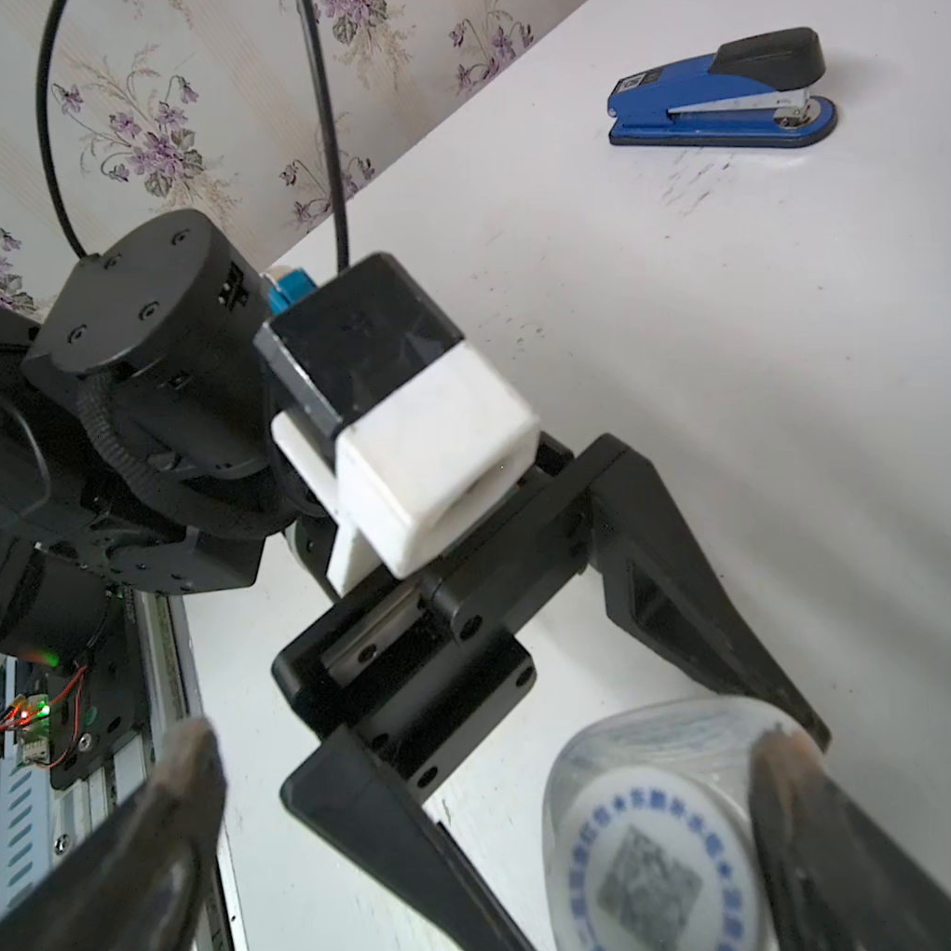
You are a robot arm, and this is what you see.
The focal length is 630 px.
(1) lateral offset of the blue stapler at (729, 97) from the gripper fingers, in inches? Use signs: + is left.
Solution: -6.6
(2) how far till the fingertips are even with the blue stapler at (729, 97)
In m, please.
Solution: 0.400
